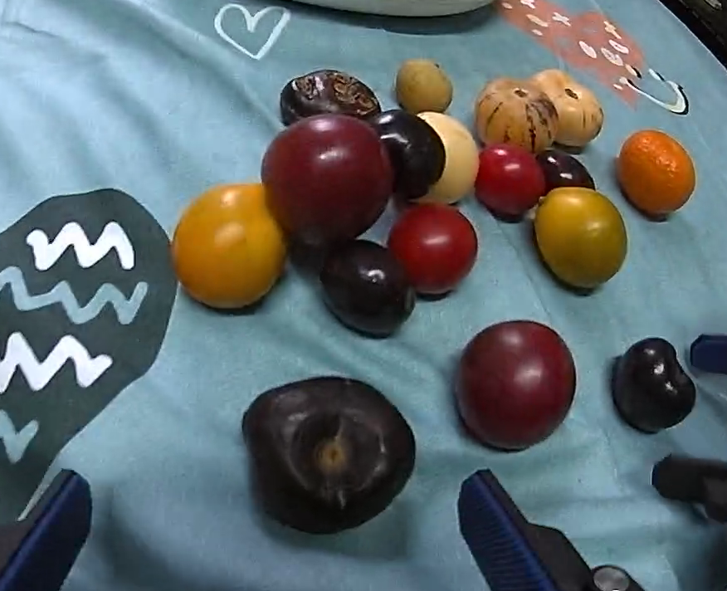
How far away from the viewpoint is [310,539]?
13.1 centimetres

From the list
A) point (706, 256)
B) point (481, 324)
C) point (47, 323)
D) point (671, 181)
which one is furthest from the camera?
point (706, 256)

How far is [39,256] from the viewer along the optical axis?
154mm

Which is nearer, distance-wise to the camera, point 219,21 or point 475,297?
point 475,297

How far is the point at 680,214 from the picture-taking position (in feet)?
0.849

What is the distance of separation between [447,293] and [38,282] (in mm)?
147

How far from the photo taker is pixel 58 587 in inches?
3.00

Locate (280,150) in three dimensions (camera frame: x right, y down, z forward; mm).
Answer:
(-23, -42, 142)

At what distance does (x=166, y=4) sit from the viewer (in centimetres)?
25.1

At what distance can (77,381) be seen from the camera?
0.136m

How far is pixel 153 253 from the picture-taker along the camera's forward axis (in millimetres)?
168

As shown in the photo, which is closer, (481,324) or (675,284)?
(481,324)

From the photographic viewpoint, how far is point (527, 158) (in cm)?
20.7

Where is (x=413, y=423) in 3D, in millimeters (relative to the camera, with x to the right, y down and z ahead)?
(17, 40, 158)

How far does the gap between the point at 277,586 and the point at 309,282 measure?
10.0cm

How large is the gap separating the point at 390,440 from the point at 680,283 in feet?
0.619

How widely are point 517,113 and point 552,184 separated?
36 millimetres

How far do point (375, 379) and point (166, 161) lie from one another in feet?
0.392

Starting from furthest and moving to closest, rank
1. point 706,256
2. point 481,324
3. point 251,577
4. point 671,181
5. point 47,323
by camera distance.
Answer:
point 706,256 → point 671,181 → point 481,324 → point 47,323 → point 251,577

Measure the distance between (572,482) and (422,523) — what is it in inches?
2.31

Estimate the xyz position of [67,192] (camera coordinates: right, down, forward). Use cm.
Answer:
(-11.3, -4.2, 17.2)

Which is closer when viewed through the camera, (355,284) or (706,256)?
(355,284)

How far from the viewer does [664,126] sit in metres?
0.307
